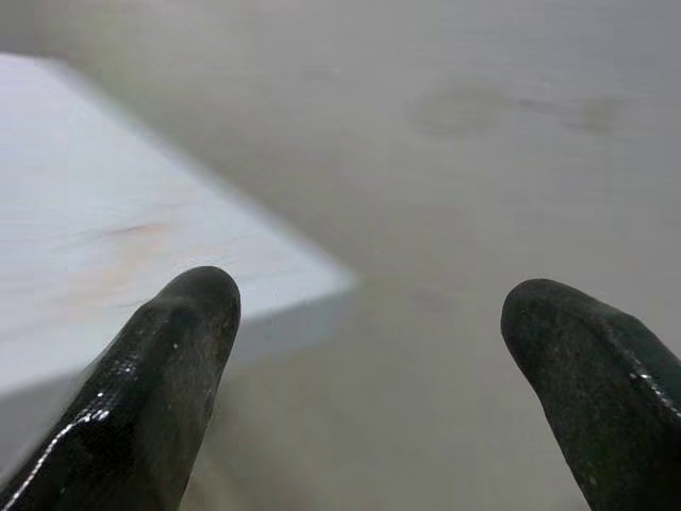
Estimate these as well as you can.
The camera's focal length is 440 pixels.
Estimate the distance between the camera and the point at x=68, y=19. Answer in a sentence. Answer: It's roughly 0.822 m from the lens.
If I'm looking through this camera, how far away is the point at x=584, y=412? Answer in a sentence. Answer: It's roughly 0.073 m from the lens.
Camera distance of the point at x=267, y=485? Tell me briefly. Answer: Somewhere near 0.811 m.
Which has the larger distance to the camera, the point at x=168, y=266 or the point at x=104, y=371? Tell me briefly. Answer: the point at x=168, y=266
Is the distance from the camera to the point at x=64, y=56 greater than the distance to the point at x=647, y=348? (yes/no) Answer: yes
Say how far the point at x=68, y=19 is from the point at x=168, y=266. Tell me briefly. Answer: approx 0.840 m
